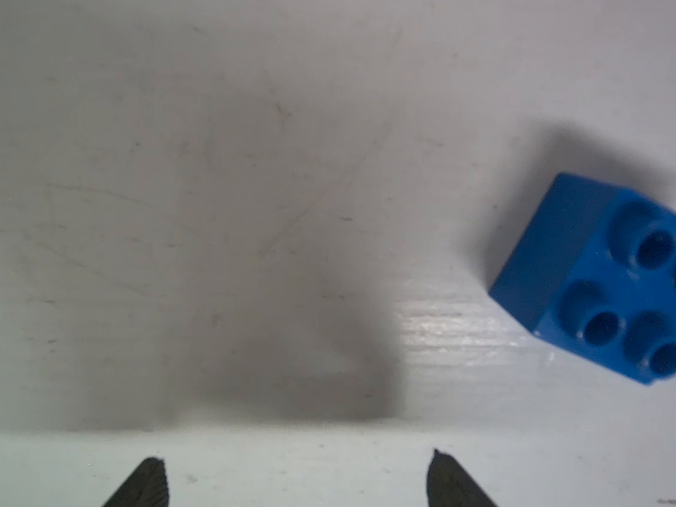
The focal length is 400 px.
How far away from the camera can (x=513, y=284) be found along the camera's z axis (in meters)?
0.096

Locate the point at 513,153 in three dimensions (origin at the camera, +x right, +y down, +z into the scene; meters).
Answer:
(0.038, -0.021, 0.092)

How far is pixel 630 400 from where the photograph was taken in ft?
0.383

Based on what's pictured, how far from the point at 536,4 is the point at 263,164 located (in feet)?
0.201

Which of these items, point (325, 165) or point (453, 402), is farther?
point (453, 402)

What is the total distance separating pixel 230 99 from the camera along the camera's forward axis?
0.081 metres

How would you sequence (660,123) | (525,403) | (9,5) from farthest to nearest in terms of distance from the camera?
1. (525,403)
2. (660,123)
3. (9,5)

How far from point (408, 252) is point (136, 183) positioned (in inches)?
2.51

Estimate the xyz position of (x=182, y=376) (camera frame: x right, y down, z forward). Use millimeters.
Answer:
(-41, 30, 101)

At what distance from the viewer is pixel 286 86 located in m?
0.082

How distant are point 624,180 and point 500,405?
6.1 cm

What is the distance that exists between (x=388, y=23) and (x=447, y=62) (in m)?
0.014

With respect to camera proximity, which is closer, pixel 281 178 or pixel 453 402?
pixel 281 178

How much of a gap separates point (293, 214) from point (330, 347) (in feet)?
0.113

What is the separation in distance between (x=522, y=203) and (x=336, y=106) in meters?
0.048

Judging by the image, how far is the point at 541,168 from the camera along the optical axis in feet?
0.307

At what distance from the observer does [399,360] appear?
10.7 centimetres

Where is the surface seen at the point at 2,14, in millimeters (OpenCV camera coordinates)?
(-66, -44, 72)

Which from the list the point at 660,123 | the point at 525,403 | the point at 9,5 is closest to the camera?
the point at 9,5

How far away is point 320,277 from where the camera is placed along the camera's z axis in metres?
0.097

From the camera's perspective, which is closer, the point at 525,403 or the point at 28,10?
the point at 28,10

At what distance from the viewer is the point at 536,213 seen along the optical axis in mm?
97

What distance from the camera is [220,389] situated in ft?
0.340
